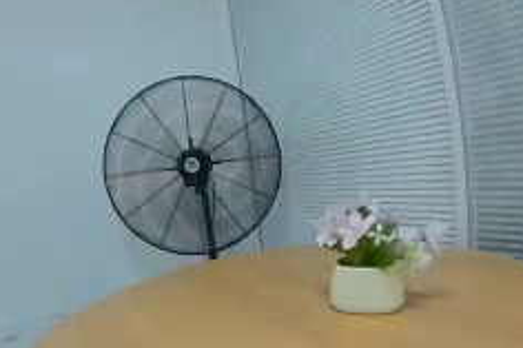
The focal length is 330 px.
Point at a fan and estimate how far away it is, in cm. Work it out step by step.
Position in the image: (193, 149)
Opposite edges: (114, 126), (271, 204)
Apparent span = √((271 − 114)² + (204 − 126)²) = 175 px
Real span ≈ 75.6 cm
Depth = focal length × real span ÷ apparent span = 330 × 75.6 ÷ 175 = 142.6 cm
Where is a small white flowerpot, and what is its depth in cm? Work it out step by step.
Position in the image: (355, 291)
Opposite edges: (331, 287), (404, 293)
Apparent span = √((404 − 331)² + (293 − 287)²) = 73 px
Real span ≈ 11.7 cm
Depth = focal length × real span ÷ apparent span = 330 × 11.7 ÷ 73 = 52.9 cm
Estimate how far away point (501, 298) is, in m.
0.454
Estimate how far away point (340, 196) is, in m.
1.213
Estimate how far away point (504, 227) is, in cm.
71.5
